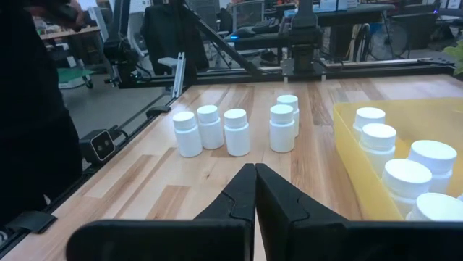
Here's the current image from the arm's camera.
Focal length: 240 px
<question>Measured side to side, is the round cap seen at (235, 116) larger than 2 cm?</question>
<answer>yes</answer>
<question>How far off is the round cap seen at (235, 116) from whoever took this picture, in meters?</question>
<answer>0.363 m</answer>
